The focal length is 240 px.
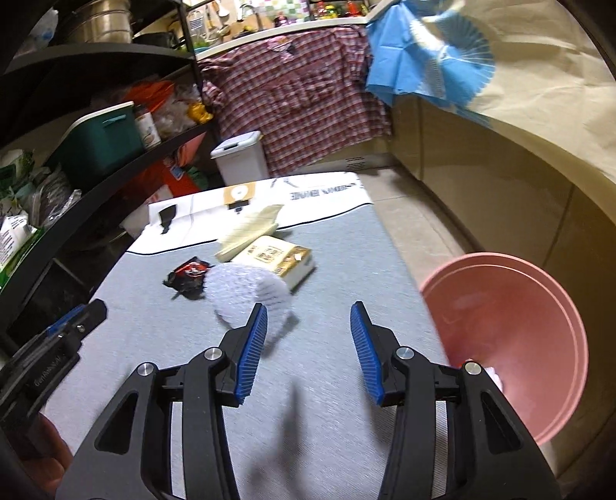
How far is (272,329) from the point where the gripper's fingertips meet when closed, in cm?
6.5

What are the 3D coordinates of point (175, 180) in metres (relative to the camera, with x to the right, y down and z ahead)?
(-0.475, -0.255, 0.726)

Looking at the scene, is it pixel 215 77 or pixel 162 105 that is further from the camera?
pixel 215 77

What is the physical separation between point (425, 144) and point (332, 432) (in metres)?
0.838

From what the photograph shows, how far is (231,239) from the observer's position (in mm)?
278

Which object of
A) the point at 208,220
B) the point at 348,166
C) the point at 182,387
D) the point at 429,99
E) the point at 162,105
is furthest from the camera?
the point at 348,166

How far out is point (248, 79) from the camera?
0.827 meters

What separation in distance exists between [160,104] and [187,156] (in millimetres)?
249

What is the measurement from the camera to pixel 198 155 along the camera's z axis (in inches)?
37.83

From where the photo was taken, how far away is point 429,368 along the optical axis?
6.6 cm

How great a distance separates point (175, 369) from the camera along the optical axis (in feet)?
0.231

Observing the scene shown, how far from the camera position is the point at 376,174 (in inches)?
44.72

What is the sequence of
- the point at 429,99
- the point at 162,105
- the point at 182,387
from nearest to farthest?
the point at 182,387, the point at 429,99, the point at 162,105

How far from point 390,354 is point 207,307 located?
0.209m

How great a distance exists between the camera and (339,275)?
0.225 m

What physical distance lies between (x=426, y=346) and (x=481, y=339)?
268 mm

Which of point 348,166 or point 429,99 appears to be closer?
point 429,99

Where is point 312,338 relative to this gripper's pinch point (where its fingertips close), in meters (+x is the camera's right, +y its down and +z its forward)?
(0.003, 0.033, 0.053)

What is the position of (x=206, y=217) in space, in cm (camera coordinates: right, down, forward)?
(-17.6, -6.1, 38.4)

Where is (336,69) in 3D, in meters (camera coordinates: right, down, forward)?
(0.128, -0.810, 0.813)

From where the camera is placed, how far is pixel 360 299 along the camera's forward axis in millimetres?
196

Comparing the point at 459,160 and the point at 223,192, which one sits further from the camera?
the point at 459,160

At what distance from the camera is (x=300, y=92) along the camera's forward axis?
885 millimetres

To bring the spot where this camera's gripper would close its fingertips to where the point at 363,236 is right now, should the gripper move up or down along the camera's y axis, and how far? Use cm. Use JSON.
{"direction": "up", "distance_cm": 5.3}

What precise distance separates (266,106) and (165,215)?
790mm

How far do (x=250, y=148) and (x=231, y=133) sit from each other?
25.2cm

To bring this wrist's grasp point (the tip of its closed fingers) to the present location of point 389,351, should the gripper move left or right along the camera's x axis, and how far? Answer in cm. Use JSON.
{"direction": "right", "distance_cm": 3.0}
